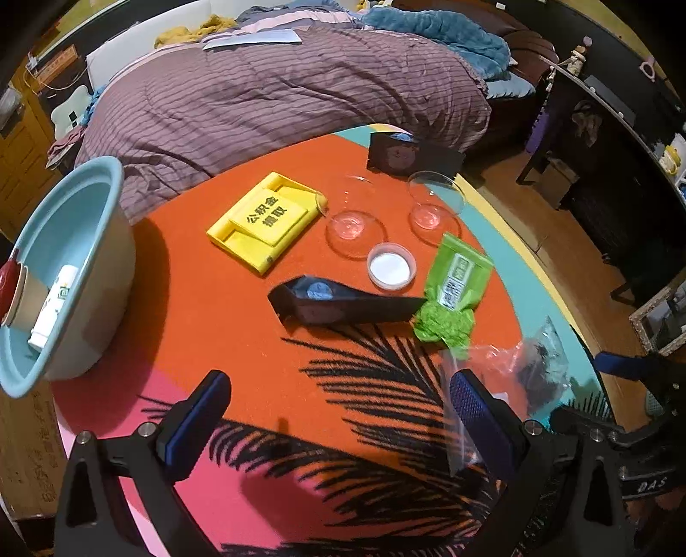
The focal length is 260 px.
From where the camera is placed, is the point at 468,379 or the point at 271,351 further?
the point at 271,351

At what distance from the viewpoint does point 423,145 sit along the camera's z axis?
228mm

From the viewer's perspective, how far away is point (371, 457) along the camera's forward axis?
0.163m

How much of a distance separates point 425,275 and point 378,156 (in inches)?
5.52

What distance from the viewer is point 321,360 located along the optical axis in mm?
191

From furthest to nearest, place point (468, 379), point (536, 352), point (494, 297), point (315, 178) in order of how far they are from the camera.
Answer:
point (315, 178), point (494, 297), point (536, 352), point (468, 379)

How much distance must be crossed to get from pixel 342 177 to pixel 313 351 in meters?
0.189

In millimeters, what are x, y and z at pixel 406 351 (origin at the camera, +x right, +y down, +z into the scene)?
(53, 42, 194)

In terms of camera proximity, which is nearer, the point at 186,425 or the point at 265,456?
the point at 186,425

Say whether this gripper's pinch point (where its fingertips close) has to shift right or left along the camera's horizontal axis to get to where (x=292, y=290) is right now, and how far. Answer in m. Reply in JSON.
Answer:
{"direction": "left", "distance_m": 0.028}

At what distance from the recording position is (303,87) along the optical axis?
414mm

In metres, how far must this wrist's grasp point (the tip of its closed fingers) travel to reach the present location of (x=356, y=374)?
0.063

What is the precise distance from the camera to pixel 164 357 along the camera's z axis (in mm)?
186

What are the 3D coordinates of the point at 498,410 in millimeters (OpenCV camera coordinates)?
(55, 39, 71)

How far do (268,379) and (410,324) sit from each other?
0.118m

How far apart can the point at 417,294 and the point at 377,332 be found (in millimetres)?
49

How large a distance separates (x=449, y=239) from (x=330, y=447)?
18.5 cm

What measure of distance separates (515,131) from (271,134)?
1.543 meters

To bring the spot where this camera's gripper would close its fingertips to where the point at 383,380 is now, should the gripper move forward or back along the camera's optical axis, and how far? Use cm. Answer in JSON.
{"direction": "forward", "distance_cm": 5.6}

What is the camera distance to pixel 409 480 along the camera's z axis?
15.5cm

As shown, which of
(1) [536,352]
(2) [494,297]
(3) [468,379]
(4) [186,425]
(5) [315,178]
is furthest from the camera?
(5) [315,178]

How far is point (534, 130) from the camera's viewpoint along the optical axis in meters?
1.038

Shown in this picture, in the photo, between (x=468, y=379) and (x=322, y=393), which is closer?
(x=468, y=379)

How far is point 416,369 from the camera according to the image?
0.190 m

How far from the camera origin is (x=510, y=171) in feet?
3.515

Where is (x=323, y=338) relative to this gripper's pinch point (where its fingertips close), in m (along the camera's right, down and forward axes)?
(-0.011, -0.003, 0.067)

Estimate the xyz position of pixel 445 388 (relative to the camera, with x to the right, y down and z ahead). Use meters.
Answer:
(0.083, 0.071, 0.183)
